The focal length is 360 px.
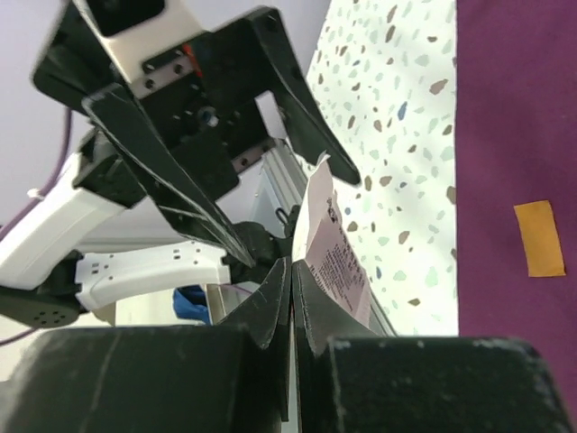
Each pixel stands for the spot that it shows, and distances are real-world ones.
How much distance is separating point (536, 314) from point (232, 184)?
0.250m

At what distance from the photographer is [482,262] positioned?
0.306 metres

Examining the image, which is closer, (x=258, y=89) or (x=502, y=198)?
(x=258, y=89)

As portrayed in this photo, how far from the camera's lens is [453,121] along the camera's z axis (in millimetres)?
336

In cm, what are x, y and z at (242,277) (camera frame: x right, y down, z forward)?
(-7.6, 7.8, 50.4)

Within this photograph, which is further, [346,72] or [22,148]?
[22,148]

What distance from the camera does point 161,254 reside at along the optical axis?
0.483 meters

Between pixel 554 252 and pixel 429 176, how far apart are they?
141 mm

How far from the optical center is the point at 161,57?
21.1 cm

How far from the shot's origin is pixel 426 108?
14.68 inches

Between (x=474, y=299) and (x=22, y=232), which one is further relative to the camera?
(x=22, y=232)

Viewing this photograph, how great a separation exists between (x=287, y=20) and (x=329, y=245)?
55.3cm

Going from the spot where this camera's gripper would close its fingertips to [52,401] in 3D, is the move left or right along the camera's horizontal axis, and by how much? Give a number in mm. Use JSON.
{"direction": "left", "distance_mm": 19}

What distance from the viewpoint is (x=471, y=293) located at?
31.5 cm

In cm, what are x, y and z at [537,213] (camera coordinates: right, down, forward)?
(18.3, -0.7, 26.6)

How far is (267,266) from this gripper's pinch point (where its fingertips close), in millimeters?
361

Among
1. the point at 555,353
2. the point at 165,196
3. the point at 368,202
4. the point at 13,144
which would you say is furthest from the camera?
the point at 13,144

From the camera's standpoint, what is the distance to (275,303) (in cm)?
9.3

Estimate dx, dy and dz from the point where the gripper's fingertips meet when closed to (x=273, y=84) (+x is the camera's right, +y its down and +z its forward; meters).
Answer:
(-0.013, -0.109, 0.085)

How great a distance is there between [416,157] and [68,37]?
0.326 metres

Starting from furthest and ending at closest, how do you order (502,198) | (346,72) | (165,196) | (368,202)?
(346,72) > (368,202) > (502,198) > (165,196)

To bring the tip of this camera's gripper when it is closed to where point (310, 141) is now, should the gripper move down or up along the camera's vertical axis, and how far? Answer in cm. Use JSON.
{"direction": "up", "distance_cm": 7.2}

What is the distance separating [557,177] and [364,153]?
0.245 meters

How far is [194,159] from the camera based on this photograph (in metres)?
0.238

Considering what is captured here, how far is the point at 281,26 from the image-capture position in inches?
8.70

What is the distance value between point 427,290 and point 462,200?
101mm

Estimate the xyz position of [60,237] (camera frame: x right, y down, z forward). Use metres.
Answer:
(-0.245, 0.016, 0.366)
